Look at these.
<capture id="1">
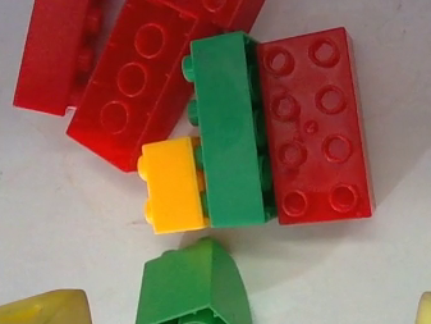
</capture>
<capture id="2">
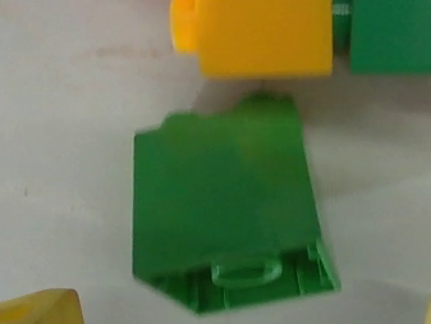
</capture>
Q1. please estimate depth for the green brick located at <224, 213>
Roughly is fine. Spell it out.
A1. Eighty millimetres

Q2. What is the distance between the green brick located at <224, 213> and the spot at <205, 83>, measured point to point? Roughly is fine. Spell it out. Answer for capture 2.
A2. Thirty-four millimetres

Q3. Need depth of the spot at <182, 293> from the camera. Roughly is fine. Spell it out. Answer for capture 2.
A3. Ninety-eight millimetres

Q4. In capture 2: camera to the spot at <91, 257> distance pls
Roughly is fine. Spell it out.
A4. One hundred twenty-one millimetres

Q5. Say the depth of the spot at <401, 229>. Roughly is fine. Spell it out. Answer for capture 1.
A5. One hundred seventy-five millimetres

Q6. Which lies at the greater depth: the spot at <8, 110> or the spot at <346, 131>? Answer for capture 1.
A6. The spot at <8, 110>

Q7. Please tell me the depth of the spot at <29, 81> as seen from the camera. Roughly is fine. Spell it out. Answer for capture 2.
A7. One hundred ten millimetres

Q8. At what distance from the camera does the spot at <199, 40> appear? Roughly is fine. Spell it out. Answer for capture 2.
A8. Seventy-one millimetres

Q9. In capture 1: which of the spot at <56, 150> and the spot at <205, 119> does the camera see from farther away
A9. The spot at <56, 150>

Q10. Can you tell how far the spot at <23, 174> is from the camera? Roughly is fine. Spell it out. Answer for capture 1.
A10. Two hundred thirty-eight millimetres

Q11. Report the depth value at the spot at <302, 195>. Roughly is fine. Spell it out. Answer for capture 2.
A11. Seventy-nine millimetres

